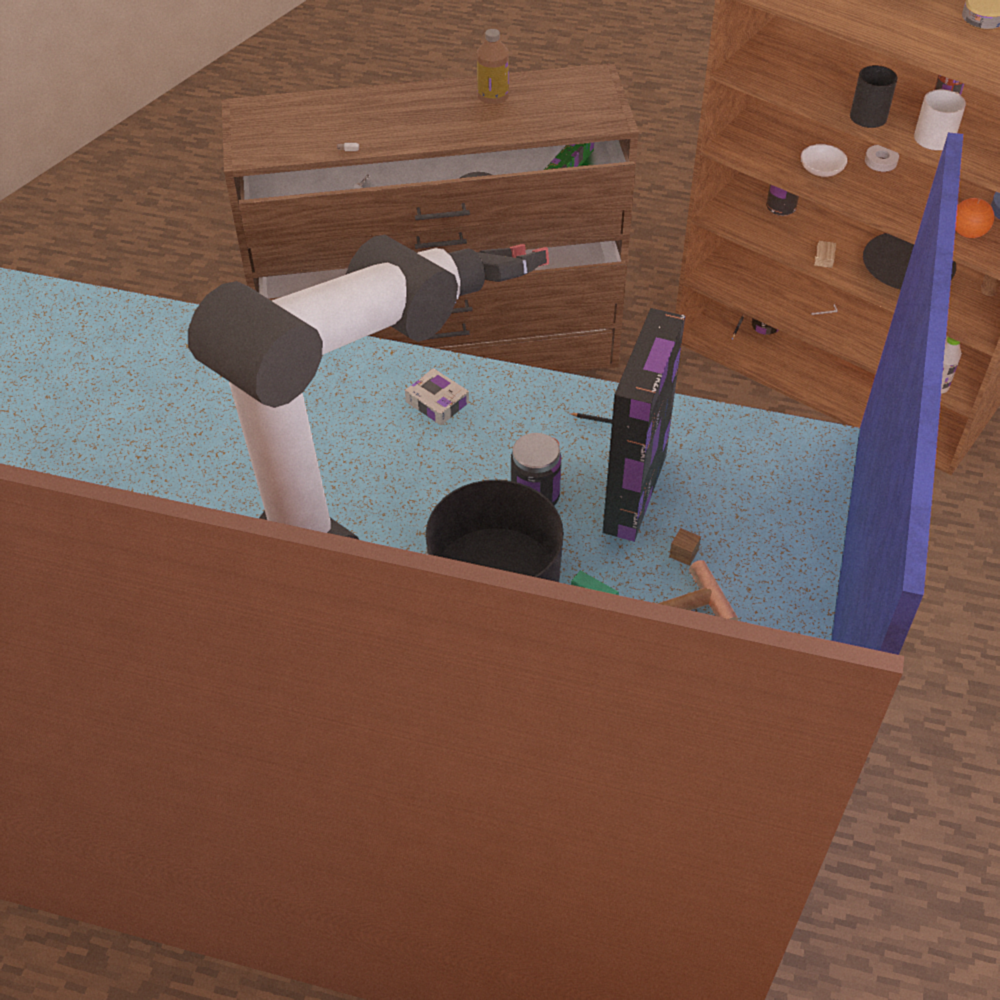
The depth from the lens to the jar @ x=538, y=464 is 2.03 metres.
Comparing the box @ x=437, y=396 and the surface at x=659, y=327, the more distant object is the box @ x=437, y=396.
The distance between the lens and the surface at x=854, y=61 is 2.95 metres.
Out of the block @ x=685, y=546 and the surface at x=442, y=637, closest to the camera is the surface at x=442, y=637.
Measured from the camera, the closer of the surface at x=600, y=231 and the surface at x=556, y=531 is the surface at x=556, y=531.
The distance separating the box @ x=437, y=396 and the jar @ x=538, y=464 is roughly 0.28 metres.
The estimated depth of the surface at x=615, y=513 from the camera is 2.04 metres.
